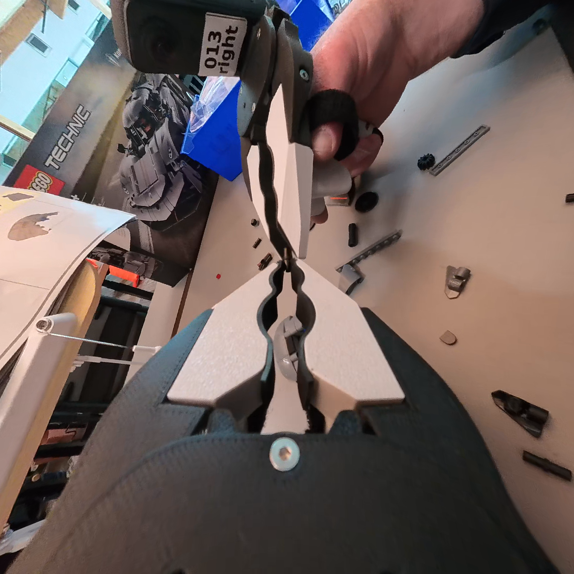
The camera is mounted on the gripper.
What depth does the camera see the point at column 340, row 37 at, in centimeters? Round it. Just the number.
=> 16
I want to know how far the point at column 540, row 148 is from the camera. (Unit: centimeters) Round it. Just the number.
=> 17
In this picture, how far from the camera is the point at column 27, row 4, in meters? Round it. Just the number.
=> 4.45
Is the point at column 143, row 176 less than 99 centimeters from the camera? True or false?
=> True
